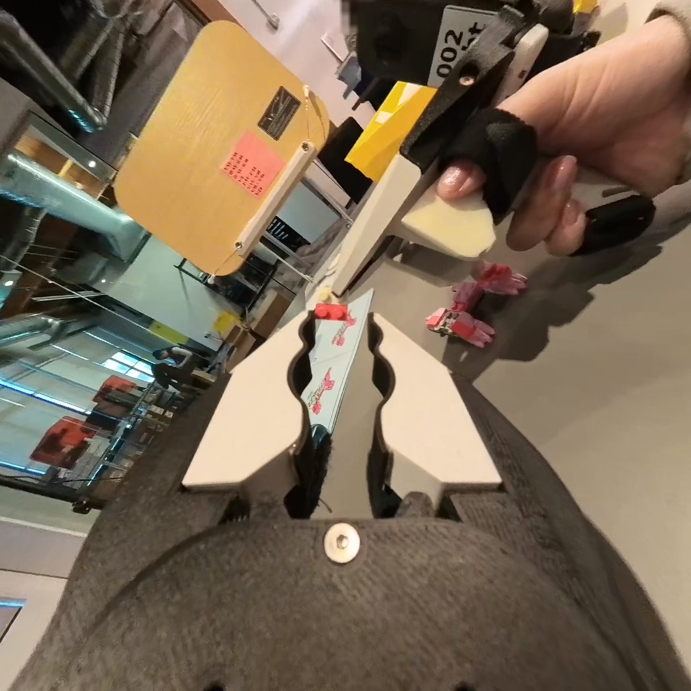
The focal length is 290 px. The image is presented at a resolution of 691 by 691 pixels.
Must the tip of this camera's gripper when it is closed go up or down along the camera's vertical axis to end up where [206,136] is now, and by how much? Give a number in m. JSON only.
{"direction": "up", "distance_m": 0.322}

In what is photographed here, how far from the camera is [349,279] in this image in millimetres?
138

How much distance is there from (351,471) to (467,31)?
0.947 ft

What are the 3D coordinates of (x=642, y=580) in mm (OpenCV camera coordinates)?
(101, 80, 98)

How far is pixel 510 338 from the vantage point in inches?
7.37

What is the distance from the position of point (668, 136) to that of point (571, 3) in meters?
0.086

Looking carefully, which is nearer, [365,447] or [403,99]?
[365,447]

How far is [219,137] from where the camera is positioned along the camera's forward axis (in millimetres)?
470

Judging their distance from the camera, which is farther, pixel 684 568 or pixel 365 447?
pixel 365 447

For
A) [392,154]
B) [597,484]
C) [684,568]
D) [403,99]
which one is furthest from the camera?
[392,154]

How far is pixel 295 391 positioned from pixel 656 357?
156 millimetres

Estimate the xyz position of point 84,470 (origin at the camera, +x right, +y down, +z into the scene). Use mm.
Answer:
(-2604, 1244, 2891)

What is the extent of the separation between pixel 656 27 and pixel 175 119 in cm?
57.5

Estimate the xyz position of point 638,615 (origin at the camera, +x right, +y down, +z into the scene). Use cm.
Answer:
(9.6, 8.9, 9.5)

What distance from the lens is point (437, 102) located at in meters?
0.117

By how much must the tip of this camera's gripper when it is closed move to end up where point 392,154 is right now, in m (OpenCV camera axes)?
(0.071, -0.278, 0.293)

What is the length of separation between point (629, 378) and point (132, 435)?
15.935 ft

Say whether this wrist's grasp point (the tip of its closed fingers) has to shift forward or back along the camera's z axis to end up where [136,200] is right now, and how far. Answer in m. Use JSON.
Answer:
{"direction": "forward", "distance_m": 0.330}

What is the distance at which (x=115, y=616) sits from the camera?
43 mm

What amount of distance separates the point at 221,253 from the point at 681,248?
53.7cm

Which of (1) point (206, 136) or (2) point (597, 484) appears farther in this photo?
(1) point (206, 136)

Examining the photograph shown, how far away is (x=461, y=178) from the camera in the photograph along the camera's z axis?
123mm

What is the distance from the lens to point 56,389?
182.84 inches

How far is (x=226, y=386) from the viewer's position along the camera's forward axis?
0.293 ft

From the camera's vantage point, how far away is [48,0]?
2.312 m

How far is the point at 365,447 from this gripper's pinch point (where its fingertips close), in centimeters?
13.2

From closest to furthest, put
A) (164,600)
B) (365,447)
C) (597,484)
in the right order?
(164,600) < (597,484) < (365,447)
